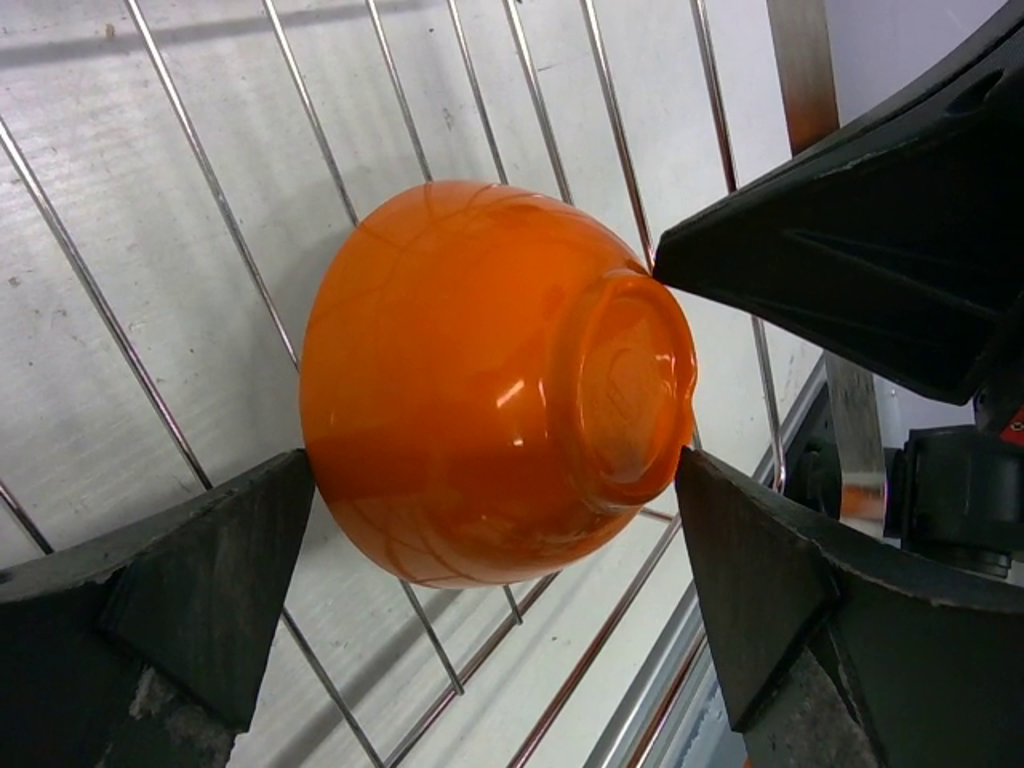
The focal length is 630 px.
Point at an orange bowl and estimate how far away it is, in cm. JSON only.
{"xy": [500, 372], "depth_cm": 12.2}
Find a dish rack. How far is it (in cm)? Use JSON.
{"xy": [180, 135], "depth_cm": 14.6}
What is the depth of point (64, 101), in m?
0.130
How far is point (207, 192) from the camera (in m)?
0.151
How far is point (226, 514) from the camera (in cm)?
10.6
